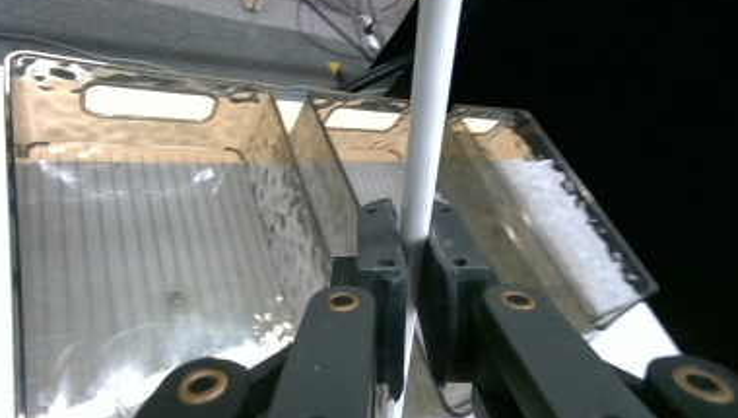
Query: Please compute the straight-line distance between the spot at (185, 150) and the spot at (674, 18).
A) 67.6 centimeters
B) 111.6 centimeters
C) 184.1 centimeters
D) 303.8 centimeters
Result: B
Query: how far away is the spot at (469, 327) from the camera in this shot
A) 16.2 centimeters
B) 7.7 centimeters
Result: B
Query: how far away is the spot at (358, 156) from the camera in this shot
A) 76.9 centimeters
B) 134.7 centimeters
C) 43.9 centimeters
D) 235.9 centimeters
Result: C
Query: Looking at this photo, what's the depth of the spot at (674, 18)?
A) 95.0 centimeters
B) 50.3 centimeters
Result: A
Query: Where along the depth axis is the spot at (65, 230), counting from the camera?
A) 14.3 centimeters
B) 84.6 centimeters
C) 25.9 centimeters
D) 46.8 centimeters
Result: C
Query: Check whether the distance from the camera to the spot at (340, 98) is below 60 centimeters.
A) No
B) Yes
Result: B
